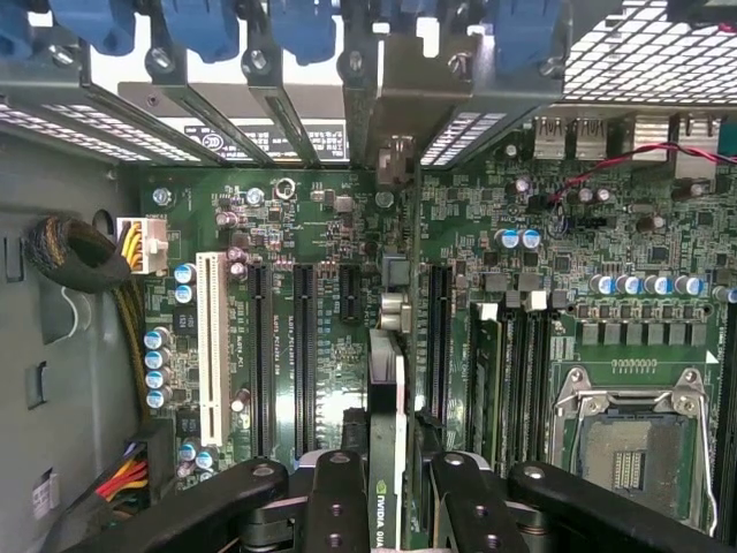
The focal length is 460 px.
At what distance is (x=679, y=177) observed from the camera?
0.179m

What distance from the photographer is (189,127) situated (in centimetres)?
13.7

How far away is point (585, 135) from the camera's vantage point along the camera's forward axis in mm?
189

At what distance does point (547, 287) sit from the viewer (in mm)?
211

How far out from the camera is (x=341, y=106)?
116mm

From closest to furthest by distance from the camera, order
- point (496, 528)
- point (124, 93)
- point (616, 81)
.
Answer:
point (496, 528), point (124, 93), point (616, 81)

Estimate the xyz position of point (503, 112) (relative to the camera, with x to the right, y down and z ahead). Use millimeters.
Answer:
(33, -41, 110)

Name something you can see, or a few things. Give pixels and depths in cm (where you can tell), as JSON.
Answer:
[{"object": "green motherboard", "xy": [553, 289], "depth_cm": 21.1}, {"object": "gpu", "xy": [388, 462]}, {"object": "CPU socket", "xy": [628, 442], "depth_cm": 21.7}]

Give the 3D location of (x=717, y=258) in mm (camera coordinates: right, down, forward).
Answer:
(165, -11, 211)

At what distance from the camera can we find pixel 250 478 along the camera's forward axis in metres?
0.095

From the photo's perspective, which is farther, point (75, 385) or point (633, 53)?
point (75, 385)

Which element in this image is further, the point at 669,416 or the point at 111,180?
the point at 669,416

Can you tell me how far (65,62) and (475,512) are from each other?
4.78 inches

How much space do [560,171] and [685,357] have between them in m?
0.109

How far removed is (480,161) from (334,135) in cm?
8.4

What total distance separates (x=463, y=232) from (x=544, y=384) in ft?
0.268

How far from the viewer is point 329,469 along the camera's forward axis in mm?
101

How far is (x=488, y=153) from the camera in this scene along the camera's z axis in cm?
20.4
